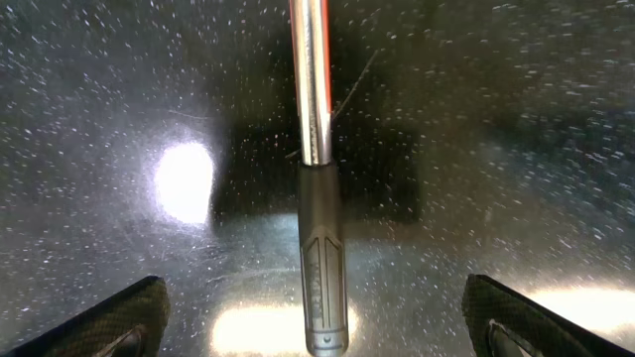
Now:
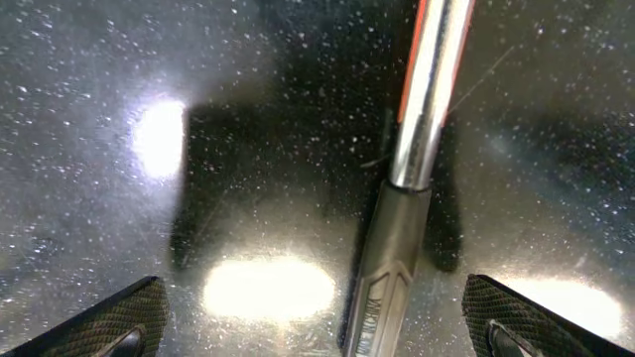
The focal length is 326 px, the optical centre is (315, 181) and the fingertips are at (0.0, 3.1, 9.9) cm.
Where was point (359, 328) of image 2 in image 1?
[309, 294]
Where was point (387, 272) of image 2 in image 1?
[316, 237]
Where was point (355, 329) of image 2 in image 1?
[307, 296]
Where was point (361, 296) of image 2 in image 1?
[304, 264]
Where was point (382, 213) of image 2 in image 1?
[302, 189]
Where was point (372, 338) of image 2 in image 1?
[320, 300]
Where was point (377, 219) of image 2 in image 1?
[301, 195]
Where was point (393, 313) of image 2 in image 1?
[331, 274]
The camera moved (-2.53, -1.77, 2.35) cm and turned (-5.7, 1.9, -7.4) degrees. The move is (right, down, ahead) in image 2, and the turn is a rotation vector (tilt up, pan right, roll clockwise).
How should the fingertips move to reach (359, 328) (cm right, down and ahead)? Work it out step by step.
Match in image 1: (309, 294)
Lens distortion: small
Without the rotation = (309, 294) rotated by (5.7, -1.9, 7.4) degrees = (286, 257)
Disparity in x = 286 - 359 = -73 px
Pixels from centre = 286 - 315 = -29 px
Depth = (focal length * move right - pixels from centre * move ahead) / disparity = (326 * (-2.53) - (-29) * 2.35) / (-73) = (-824.78 - (-68.15)) / (-73) = -756.63 / (-73) = 10.4 cm
Right of the camera = (x - centre x) * depth / focal length = (359 - 315) * 10.4 / 326 = 1.4 cm
Down from the camera = (y - centre y) * depth / focal length = (328 - 181) * 10.4 / 326 = 4.7 cm
Offset = (right, down, depth) - fingertips = (1.4, 4.7, 10.4) - (0.0, 3.1, 9.9) = (1.4, 1.6, 0.5) cm
Between the fingers? maybe
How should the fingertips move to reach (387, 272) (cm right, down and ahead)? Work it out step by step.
Match in image 1: (316, 237)
Lens distortion: small
Without the rotation = (316, 237) rotated by (5.7, -1.9, 7.4) degrees = (300, 203)
Disparity in x = 300 - 387 = -87 px
Pixels from centre = 300 - 315 = -15 px
Depth = (focal length * move right - pixels from centre * move ahead) / disparity = (326 * (-2.53) - (-15) * 2.35) / (-87) = (-824.78 - (-35.25)) / (-87) = -789.53 / (-87) = 9.1 cm
Right of the camera = (x - centre x) * depth / focal length = (387 - 315) * 9.1 / 326 = 2.0 cm
Down from the camera = (y - centre y) * depth / focal length = (272 - 181) * 9.1 / 326 = 2.5 cm
Offset = (right, down, depth) - fingertips = (2.0, 2.5, 9.1) - (0.0, 3.1, 9.9) = (2.0, -0.6, -0.8) cm
Between the fingers? yes
